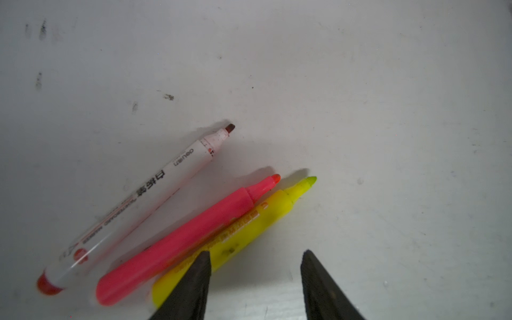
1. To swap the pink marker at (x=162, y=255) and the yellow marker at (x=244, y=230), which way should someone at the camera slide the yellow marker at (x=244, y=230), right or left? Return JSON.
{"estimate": "left"}
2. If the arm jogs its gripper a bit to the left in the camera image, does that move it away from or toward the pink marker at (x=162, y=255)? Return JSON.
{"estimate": "toward"}
